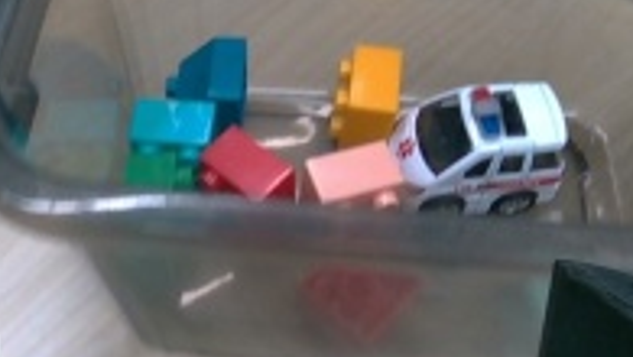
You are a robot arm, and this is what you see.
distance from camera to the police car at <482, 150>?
0.266 metres.

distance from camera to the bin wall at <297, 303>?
0.201 metres.

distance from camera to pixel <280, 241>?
0.139 metres.

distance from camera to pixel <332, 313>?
0.206 metres.

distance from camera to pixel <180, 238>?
0.138 metres.

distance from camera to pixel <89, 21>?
0.229 metres.

